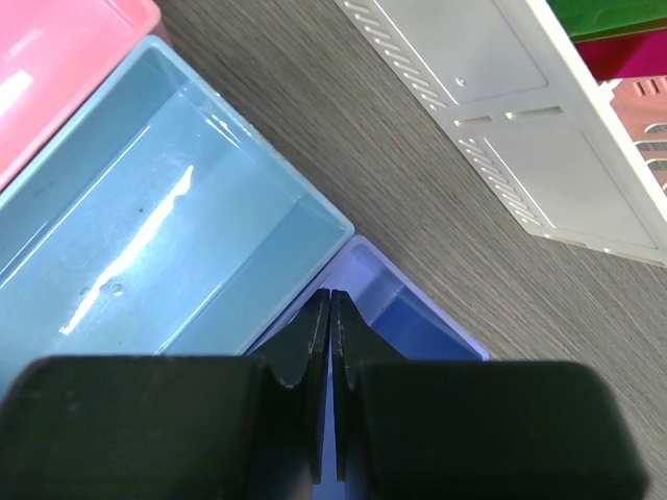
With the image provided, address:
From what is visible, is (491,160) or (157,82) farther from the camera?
(491,160)

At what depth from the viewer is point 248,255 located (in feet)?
0.61

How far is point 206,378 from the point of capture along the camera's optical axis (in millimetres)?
33

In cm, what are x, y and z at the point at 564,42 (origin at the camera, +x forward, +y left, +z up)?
(11.0, -6.2, 5.6)

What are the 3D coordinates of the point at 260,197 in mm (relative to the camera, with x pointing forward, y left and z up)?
(182, 33, 23)

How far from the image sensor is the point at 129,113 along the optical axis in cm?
14.8

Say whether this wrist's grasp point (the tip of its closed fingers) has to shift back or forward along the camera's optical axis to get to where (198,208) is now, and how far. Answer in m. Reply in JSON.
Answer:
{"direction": "forward", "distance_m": 0.026}

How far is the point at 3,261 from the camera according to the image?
15.7 centimetres

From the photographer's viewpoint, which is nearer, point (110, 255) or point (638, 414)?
point (110, 255)

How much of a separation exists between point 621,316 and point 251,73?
10.50 inches

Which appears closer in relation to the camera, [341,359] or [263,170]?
[341,359]

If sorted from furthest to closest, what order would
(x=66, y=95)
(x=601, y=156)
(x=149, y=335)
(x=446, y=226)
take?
(x=446, y=226), (x=149, y=335), (x=66, y=95), (x=601, y=156)

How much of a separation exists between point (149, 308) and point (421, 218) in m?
0.14

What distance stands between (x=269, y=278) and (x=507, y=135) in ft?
0.37

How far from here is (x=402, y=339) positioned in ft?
0.65

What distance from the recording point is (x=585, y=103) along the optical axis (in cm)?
11.9

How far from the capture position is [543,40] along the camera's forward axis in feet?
0.36

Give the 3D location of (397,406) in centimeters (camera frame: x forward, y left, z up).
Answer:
(3.1, -0.5, -1.2)

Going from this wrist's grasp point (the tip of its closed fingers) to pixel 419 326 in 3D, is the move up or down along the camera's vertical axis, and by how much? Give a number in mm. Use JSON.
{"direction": "down", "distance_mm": 19}

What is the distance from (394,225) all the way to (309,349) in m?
0.13

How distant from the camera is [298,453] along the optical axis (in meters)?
0.06

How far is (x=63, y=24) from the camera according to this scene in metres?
0.15

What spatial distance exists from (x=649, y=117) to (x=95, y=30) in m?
0.25

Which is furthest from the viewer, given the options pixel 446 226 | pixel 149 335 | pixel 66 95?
pixel 446 226

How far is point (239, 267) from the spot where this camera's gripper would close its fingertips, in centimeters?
5.5

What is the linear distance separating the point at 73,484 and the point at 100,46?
0.17 m

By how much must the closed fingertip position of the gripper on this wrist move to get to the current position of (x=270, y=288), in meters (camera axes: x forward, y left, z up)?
(0.012, 0.023, 0.003)
